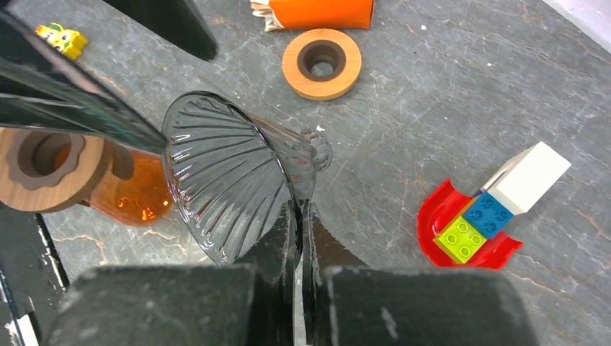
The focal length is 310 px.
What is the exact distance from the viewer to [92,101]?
0.353 ft

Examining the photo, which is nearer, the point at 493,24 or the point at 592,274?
the point at 592,274

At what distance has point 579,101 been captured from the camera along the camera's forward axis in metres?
0.373

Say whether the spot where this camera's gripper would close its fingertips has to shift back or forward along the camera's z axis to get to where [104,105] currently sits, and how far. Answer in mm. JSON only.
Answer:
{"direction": "back", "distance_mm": 38}

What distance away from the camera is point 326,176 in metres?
0.374

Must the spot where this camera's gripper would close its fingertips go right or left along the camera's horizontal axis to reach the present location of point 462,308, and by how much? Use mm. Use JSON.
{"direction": "right", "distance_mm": 17}

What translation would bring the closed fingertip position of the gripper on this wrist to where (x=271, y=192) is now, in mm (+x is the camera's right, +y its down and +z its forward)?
(-15, -7, 17)

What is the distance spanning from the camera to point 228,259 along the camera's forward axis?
17.7 centimetres

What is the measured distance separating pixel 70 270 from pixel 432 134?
0.464 metres

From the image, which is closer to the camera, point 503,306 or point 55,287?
point 503,306

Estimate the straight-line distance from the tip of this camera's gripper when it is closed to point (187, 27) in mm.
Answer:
104

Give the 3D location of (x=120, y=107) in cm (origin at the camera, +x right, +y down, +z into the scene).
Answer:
(-6.9, -2.5, 11.6)

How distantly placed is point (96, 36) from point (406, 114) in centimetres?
46.5

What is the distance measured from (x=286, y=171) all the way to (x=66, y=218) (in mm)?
381

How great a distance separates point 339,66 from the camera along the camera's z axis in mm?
386

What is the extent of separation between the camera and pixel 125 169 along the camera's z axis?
0.300m

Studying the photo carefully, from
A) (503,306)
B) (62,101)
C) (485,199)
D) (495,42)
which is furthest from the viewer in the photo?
(495,42)

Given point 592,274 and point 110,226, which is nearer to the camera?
point 592,274

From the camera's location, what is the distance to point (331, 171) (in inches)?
14.74

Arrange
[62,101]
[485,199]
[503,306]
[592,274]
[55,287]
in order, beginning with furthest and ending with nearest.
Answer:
[55,287] → [592,274] → [485,199] → [62,101] → [503,306]

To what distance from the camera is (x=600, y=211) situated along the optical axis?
0.336 metres

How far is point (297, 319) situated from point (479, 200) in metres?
0.283

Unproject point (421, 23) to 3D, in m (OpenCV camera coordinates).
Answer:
(0.160, -0.205, 0.422)

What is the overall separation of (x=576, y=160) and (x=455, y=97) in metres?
0.150

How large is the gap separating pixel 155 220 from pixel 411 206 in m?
0.303

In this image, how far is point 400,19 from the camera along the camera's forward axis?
1.399ft

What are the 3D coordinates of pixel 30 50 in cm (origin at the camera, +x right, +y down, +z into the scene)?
(-8.1, -3.7, 9.2)
